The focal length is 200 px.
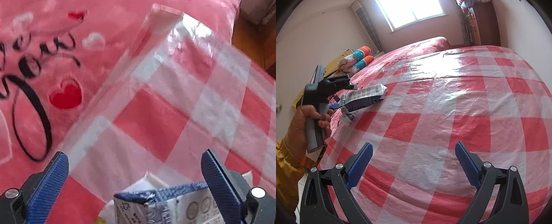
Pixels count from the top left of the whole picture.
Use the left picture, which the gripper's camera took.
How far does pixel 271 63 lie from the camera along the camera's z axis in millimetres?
1241

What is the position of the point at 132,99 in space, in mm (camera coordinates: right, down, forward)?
(-5, -12, 181)

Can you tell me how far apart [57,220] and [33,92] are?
0.685ft

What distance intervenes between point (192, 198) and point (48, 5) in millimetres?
483

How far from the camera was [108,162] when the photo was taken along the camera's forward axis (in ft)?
0.49

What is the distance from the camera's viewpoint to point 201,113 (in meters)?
0.20

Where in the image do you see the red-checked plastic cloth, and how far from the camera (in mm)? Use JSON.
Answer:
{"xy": [201, 97], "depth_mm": 208}

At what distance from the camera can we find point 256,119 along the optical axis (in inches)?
8.74

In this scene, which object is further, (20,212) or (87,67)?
(87,67)

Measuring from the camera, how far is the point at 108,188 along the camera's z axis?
0.14 m

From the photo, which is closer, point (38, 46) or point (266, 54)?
point (38, 46)

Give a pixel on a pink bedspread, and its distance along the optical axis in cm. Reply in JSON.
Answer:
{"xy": [10, 37], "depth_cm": 30.6}

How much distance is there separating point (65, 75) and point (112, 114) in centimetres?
16.9

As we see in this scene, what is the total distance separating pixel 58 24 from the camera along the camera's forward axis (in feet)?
1.16

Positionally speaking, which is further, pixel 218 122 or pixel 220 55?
pixel 220 55

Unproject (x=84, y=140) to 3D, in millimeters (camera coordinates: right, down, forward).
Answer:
(-43, 23, 152)

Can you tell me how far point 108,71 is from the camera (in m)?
0.32

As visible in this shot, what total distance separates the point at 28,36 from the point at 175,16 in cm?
27.6

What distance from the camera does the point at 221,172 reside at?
90mm
